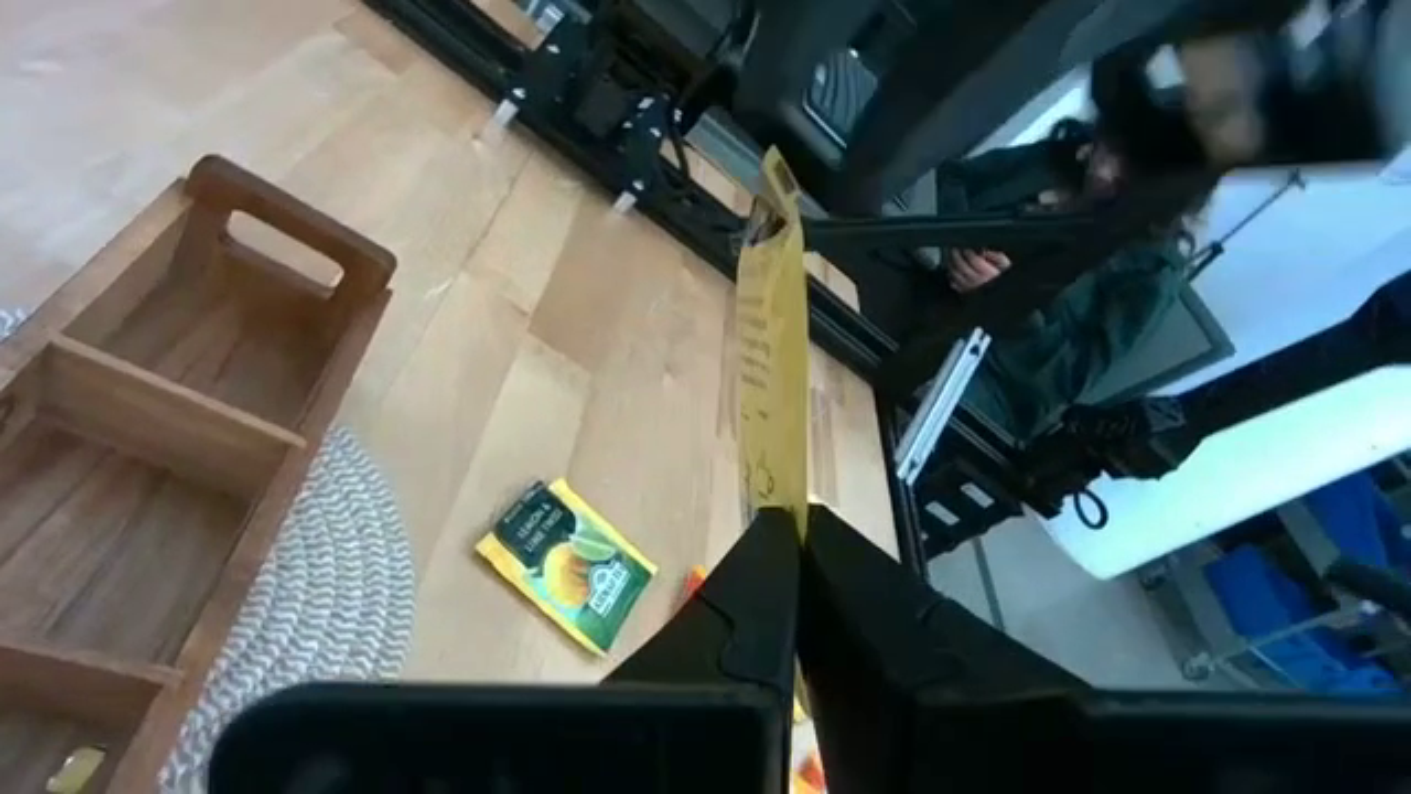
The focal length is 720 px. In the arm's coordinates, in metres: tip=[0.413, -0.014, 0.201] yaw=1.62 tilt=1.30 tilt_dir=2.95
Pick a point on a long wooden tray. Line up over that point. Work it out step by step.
Long wooden tray: at (153, 431)
Where the gripper would land: below the image
Offset right in the image: about -0.097 m
Offset up in the image: about 0.086 m
Image right, in the arm's axes = (cos(yaw), sin(yaw)) = (cos(1.62), sin(1.62)) = (-0.049, 0.999)
Image up, in the arm's axes = (-sin(yaw), cos(yaw)) = (-0.999, -0.049)
Move = offset right * image right + offset up * image up = -0.097 * (-0.049, 0.999) + 0.086 * (-0.999, -0.049) = (-0.081, -0.101) m
New position = tip + move = (0.413, -0.014) + (-0.081, -0.101) = (0.332, -0.115) m
Distance to move = sqrt((-0.081)^2 + (-0.101)^2) = 0.129 m
Lined up to begin with (within 0.02 m)? 0.129 >= 0.02, so no
